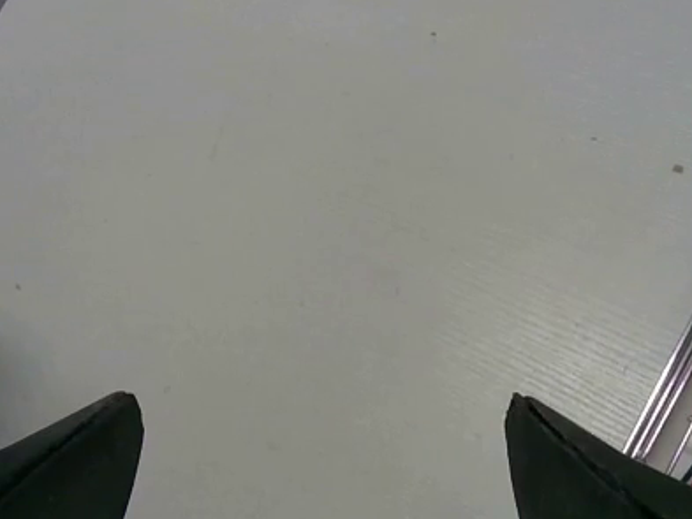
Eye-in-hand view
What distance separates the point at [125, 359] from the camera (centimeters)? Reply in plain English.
From the lens, the point at [125, 359] is about 52.8 cm away.
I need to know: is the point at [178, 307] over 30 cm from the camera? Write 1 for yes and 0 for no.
1
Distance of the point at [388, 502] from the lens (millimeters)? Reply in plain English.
The point at [388, 502] lies at roughly 408 mm from the camera.
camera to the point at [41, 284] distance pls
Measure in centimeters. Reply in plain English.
In this image, the depth of the point at [41, 284] is roughly 59.4 cm.
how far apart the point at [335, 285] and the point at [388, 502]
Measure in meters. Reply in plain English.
Taking depth into account, the point at [335, 285] and the point at [388, 502] are 0.152 m apart.
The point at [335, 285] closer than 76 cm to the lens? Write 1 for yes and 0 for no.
1
